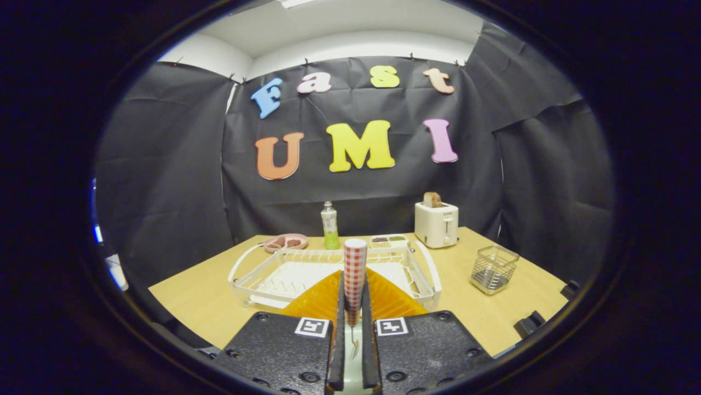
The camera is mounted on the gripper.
- The small food tray seen at (x=389, y=240) is how far from the camera (millimetres)?
- 704 millimetres
- Tell me whether the point at (x=481, y=193) is closer to the camera than the white toaster seen at (x=436, y=224).
- nope
- I want to know how far the green bottle seen at (x=329, y=225) is from the camera. In millimetres, please.
- 681 millimetres
